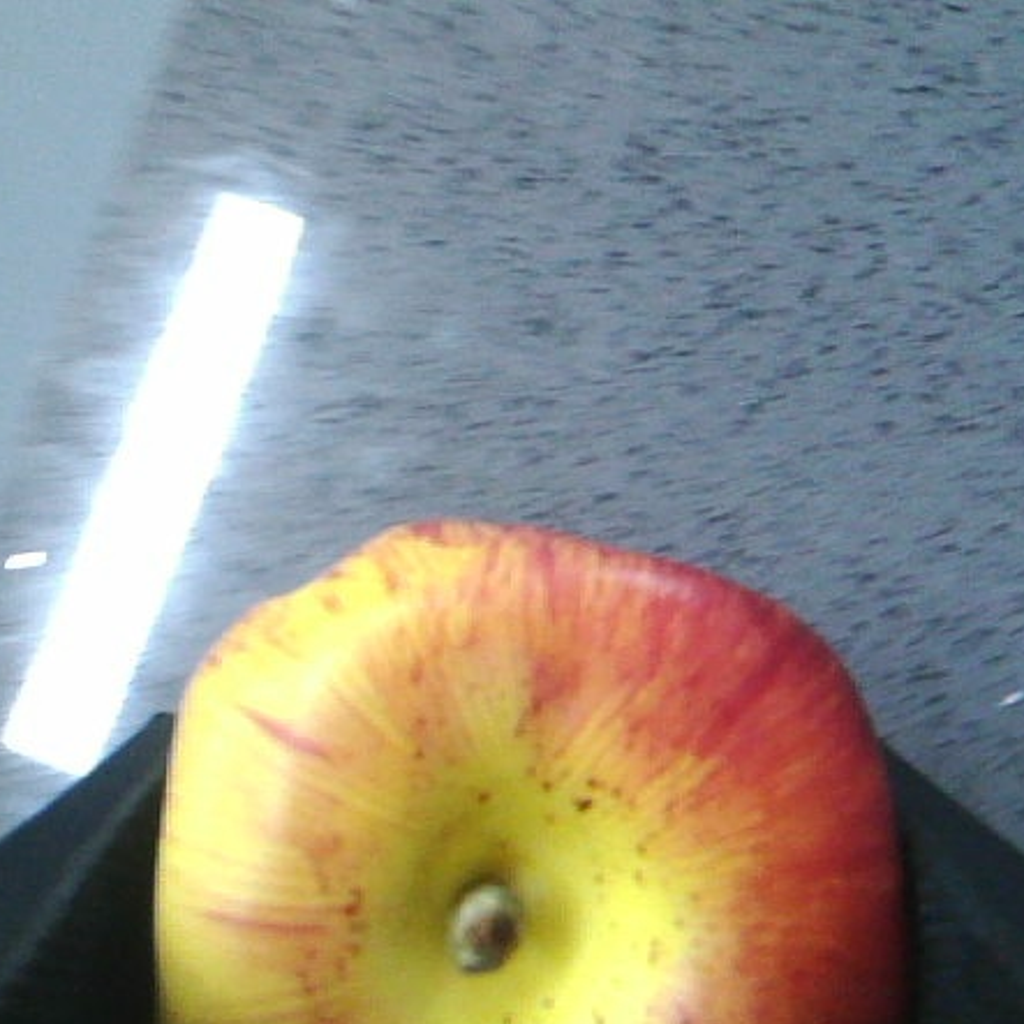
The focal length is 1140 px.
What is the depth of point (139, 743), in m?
0.102
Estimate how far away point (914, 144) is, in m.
0.219
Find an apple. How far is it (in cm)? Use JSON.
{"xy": [530, 828], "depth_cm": 9.6}
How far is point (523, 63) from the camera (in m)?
0.227
